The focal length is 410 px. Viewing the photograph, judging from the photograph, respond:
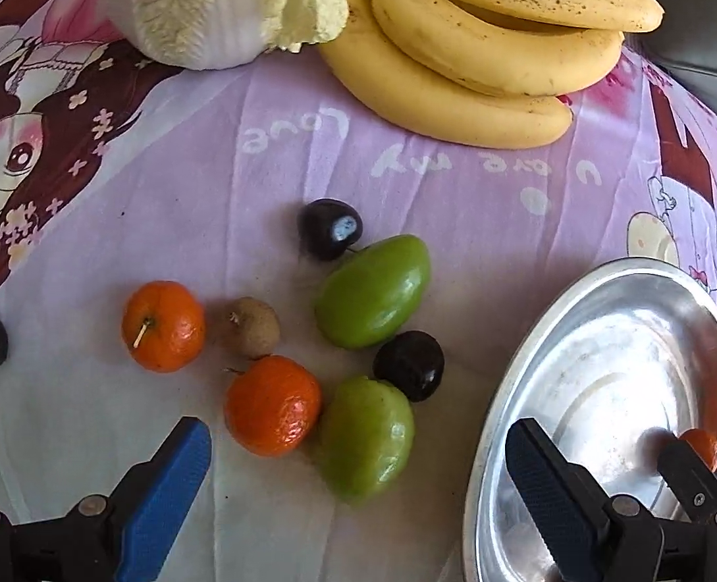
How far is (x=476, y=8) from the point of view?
0.164 m

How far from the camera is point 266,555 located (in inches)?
5.87

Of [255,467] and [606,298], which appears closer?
[255,467]

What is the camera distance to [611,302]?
0.622ft

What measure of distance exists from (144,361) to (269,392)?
0.177ft

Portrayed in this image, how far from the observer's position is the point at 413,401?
0.164m

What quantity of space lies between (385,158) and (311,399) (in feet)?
0.409

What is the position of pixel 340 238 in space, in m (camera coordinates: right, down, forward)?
(-0.008, -0.022, 0.172)

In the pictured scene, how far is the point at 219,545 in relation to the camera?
147 millimetres

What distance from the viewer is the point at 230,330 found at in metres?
0.155

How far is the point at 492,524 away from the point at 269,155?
212 millimetres

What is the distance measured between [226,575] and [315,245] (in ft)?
0.514

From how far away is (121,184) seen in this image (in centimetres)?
17.3

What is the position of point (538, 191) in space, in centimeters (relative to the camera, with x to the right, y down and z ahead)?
(10.2, -5.7, 20.8)

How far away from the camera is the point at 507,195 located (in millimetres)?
204

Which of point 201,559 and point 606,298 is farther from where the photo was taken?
point 606,298

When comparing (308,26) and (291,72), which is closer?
(308,26)

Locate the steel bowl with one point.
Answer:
(496, 453)

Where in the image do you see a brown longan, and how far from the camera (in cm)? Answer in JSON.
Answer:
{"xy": [252, 326], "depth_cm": 15.5}
